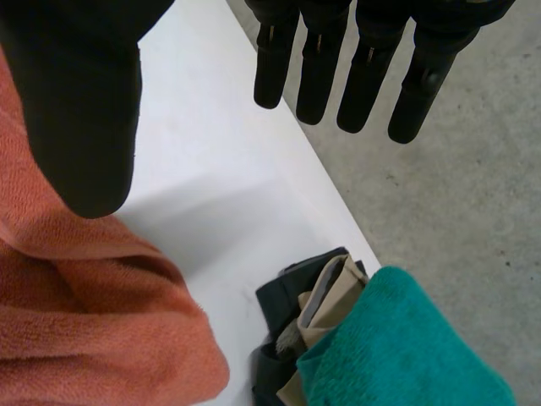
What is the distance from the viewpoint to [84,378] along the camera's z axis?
18.4 centimetres

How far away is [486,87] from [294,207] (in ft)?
1.184

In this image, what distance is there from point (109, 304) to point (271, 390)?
16.4 centimetres

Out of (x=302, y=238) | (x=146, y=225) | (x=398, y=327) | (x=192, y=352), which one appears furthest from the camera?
(x=302, y=238)

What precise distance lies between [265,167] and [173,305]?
30.3 centimetres

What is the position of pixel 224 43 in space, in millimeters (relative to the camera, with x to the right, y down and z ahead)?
(-77, -278, 589)

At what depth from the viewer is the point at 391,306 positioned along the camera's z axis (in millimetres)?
289

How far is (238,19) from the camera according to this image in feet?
2.276

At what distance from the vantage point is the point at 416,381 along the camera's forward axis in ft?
0.788

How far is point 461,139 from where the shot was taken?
56.6 cm

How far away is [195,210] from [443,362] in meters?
0.274

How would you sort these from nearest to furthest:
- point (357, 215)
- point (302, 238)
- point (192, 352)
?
point (192, 352) → point (302, 238) → point (357, 215)

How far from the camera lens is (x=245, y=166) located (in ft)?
1.550

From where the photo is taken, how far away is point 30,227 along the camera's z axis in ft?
0.687

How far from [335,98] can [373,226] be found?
0.270 metres

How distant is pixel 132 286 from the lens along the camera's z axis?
0.770ft

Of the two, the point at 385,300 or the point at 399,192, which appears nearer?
the point at 385,300

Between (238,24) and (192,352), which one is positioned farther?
(238,24)

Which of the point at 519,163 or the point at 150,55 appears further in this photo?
the point at 519,163

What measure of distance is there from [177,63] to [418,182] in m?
0.465

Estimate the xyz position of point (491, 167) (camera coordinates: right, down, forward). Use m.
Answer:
(0.376, -0.054, 0.554)

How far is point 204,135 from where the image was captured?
0.435m

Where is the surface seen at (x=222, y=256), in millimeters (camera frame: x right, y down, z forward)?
(-50, 63, 372)
